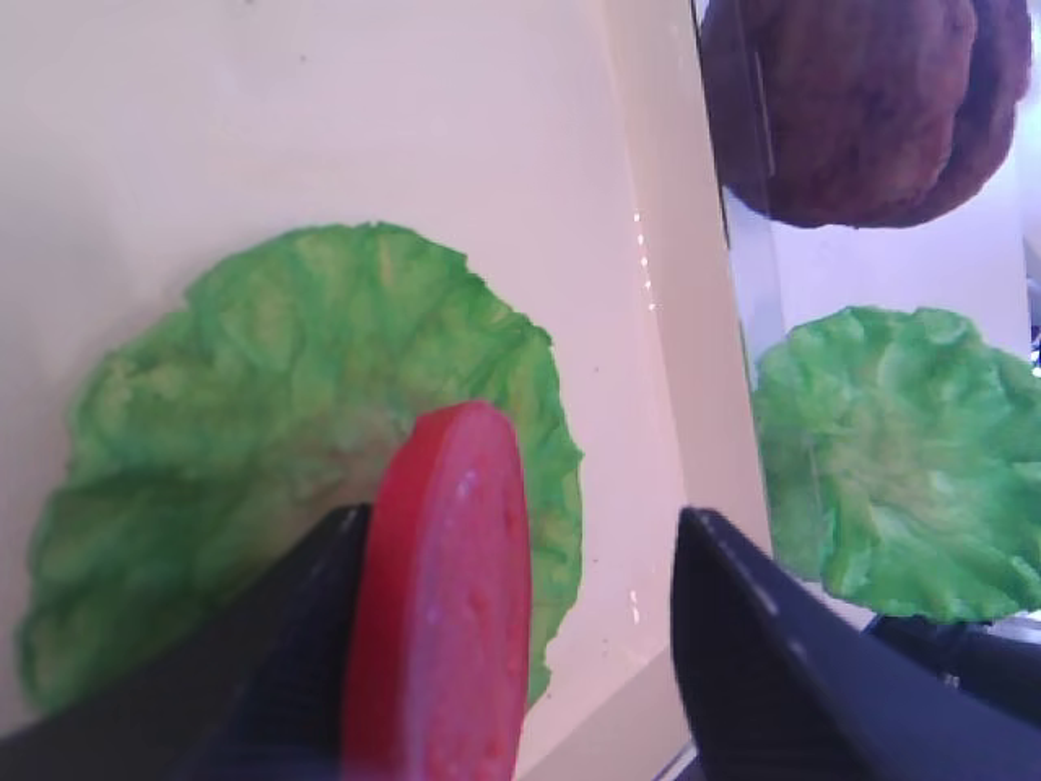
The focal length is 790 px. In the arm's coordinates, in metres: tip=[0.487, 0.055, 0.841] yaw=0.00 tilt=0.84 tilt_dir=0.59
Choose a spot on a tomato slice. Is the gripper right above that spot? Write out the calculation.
Tomato slice: at (446, 601)
Going straight down, the gripper lands at: (374, 511)
Error right in the image ≈ -0.018 m, ignoring height (the point only appears right of the landing spot because of the viewpoint)
Error up in the image ≈ -0.006 m
Image right, in the arm's axes = (cos(yaw), sin(yaw)) = (cos(0.00), sin(0.00)) = (1.000, 0.000)
Image up, in the arm's axes = (-sin(yaw), cos(yaw)) = (0.000, 1.000)
Move = error right * image right + error up * image up = -0.018 * (1.000, 0.000) + (-0.006) * (0.000, 1.000) = (-0.018, -0.006) m
New position = tip + move = (0.487, 0.055) + (-0.018, -0.006) = (0.469, 0.049) m
Length of the move = sqrt((-0.018)^2 + (-0.006)^2) = 0.019 m
Lined up (within 0.02 m)? 0.019 < 0.02, so yes
